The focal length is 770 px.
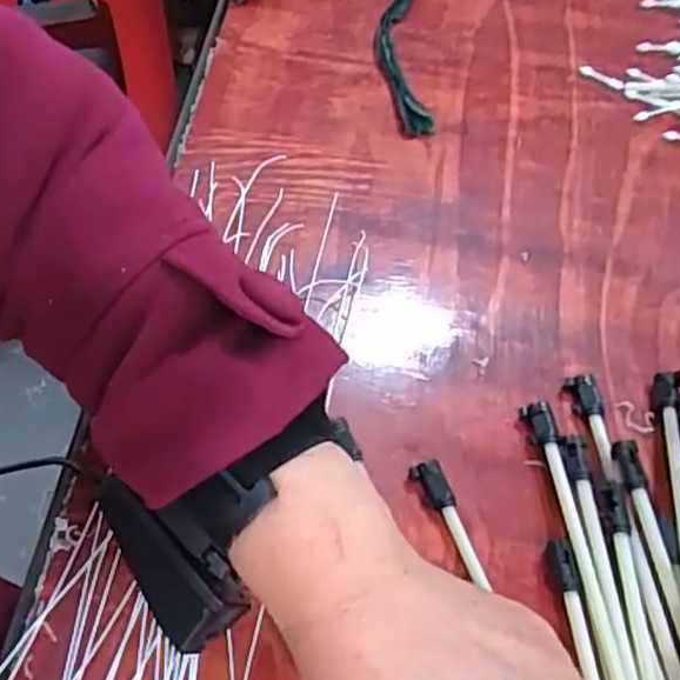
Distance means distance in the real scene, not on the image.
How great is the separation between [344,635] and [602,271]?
300 millimetres

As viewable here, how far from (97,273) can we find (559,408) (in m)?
0.255

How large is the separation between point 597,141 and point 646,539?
0.277m

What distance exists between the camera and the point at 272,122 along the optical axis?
49.2 cm

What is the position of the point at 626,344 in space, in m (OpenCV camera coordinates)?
(0.149, 0.003, 0.440)

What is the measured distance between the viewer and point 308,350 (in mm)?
262

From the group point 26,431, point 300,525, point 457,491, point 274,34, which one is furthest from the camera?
point 26,431

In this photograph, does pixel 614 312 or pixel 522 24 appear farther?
pixel 522 24

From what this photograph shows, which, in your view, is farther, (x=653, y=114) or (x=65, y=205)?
(x=653, y=114)

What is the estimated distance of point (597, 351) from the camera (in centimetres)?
43.4

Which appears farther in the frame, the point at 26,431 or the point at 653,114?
the point at 26,431

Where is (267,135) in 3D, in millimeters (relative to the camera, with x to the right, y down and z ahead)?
(-48, -128, 485)

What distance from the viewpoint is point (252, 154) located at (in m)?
0.473

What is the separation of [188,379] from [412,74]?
1.199ft

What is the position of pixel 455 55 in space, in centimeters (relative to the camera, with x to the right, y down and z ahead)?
(7.6, -19.6, 55.8)

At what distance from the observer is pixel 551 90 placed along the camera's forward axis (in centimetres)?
55.5

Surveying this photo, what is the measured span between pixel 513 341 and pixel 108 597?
0.246 m

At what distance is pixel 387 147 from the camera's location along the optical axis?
498mm

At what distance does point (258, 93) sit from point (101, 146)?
267 millimetres

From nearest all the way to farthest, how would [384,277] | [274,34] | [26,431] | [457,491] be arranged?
[457,491]
[384,277]
[274,34]
[26,431]

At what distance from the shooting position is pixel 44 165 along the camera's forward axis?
24.9 cm

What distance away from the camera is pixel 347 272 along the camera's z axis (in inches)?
16.82

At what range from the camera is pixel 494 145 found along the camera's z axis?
0.519m
